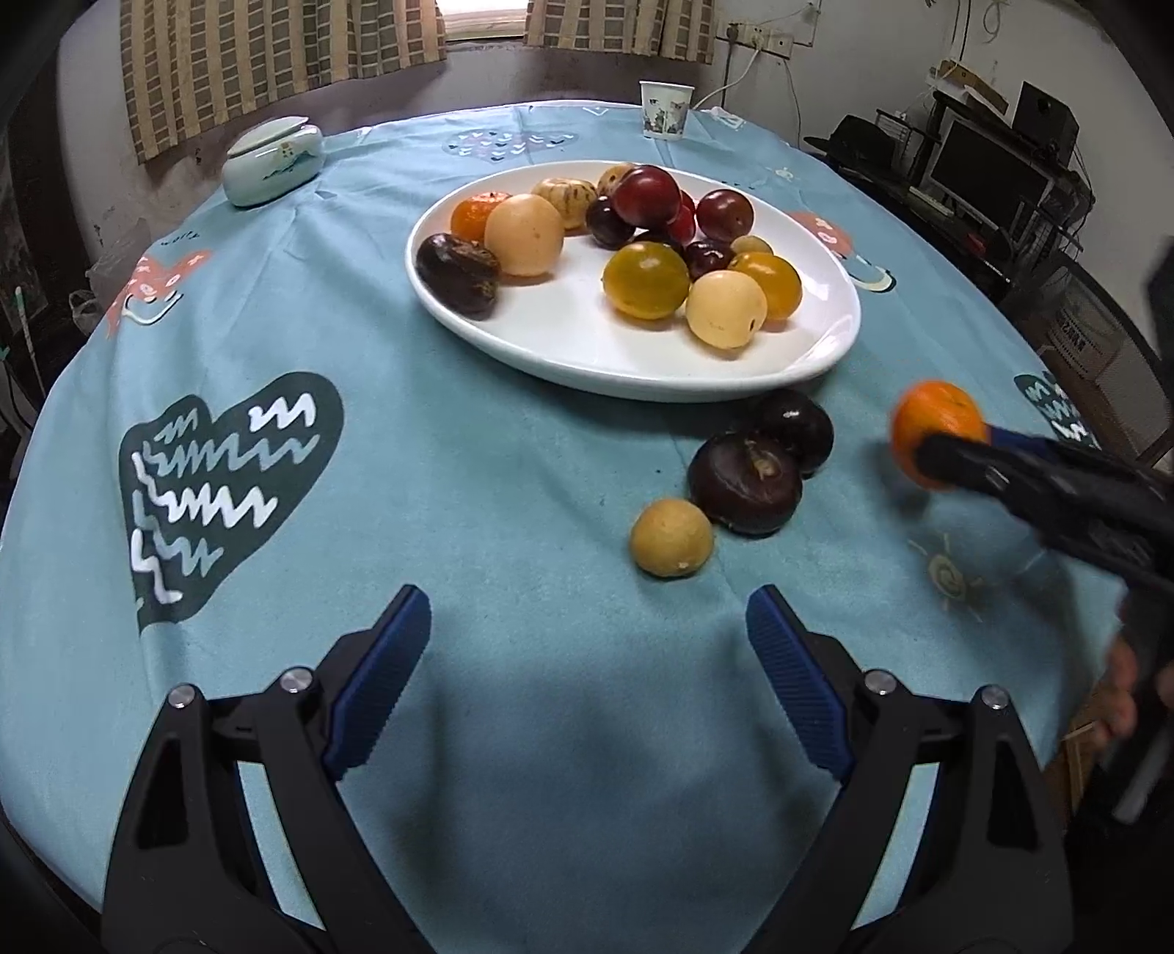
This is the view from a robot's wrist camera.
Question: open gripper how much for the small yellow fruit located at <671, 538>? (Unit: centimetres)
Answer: Around 2.6 centimetres, I'd say.

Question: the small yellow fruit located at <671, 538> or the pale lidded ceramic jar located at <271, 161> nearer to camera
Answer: The small yellow fruit is closer to the camera.

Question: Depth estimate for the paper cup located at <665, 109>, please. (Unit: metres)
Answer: Somewhere near 0.443 metres.

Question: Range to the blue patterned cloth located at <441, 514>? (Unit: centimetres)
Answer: It's 15.4 centimetres away.

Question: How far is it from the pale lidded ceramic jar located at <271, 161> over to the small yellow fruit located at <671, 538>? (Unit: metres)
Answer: That's roughly 0.550 metres.

